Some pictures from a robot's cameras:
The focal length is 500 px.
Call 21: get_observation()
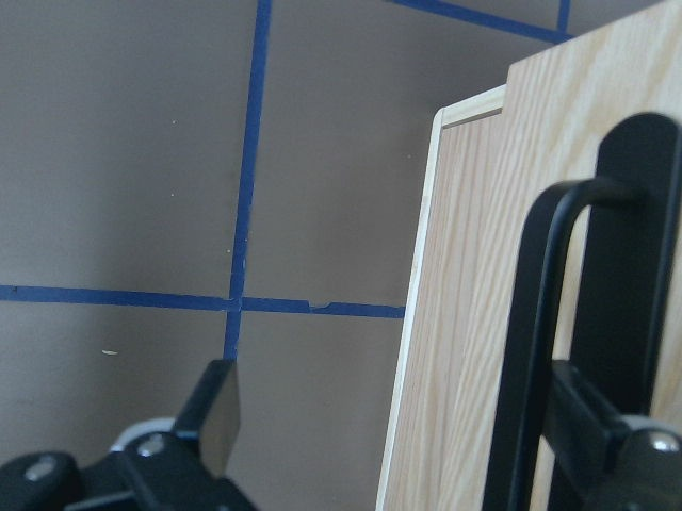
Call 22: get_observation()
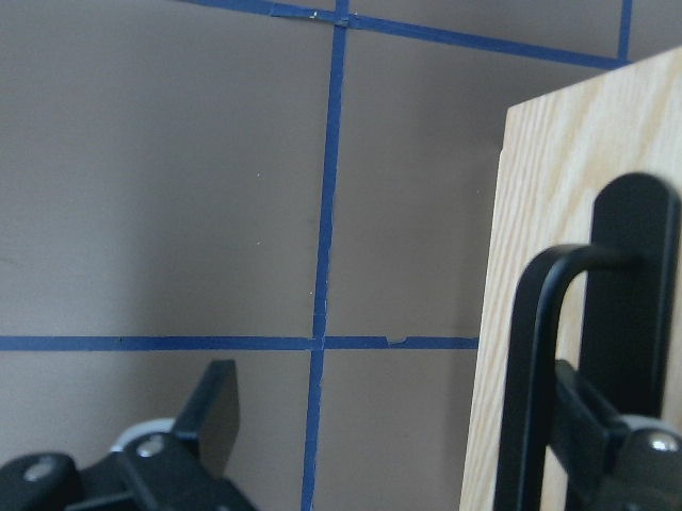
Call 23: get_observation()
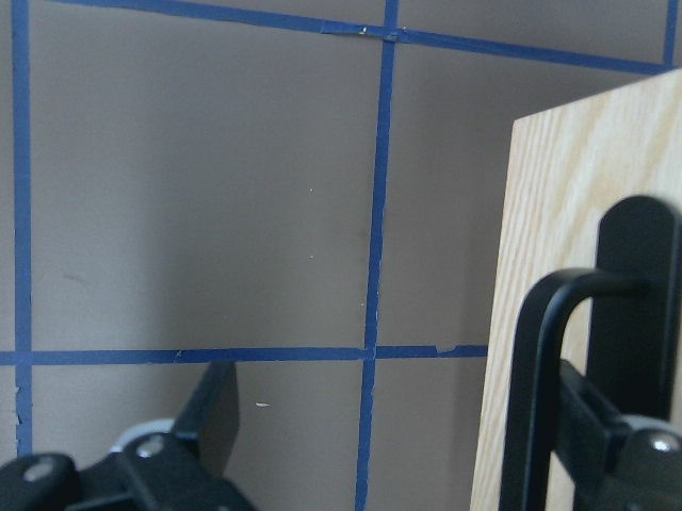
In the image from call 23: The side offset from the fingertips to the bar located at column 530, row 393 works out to 3.7 cm to the right.
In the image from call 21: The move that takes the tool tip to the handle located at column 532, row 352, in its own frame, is 3.9 cm to the right, 1.7 cm up and 2.0 cm back.
